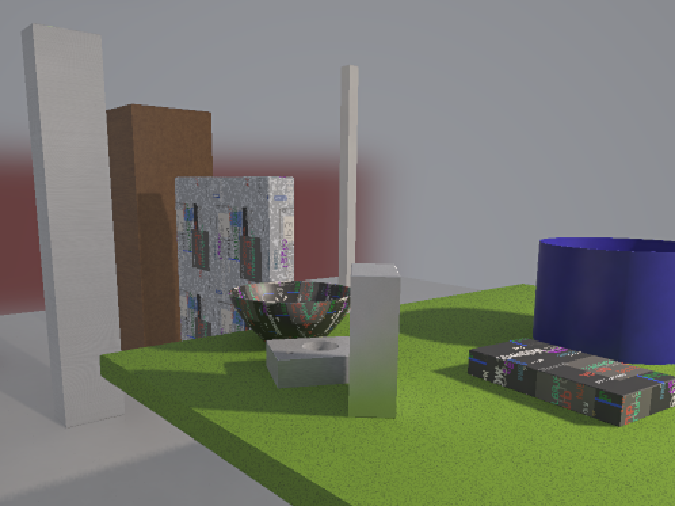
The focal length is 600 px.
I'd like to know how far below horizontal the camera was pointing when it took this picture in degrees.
6
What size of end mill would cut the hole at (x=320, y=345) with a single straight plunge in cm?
4.2
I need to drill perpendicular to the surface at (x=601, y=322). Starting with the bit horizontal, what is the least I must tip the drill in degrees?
0
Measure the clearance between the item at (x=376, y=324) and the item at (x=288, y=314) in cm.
10.7
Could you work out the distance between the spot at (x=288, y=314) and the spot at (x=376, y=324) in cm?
21.1
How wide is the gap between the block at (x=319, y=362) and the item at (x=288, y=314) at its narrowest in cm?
2.8
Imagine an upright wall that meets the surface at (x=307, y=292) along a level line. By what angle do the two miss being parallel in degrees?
25
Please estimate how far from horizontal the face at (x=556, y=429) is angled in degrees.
0
